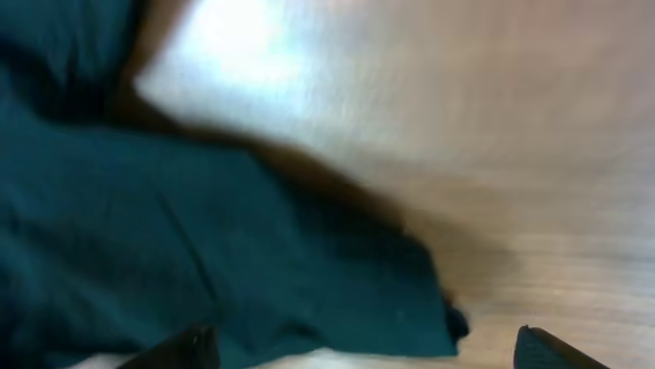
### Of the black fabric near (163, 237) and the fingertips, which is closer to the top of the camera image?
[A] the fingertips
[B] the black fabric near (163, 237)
B

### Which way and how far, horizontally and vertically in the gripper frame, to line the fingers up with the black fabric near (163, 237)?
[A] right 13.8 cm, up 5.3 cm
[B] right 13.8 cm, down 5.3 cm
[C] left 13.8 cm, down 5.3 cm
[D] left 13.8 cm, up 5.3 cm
C

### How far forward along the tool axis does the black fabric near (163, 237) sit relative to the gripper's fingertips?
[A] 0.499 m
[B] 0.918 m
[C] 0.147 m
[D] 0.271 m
C

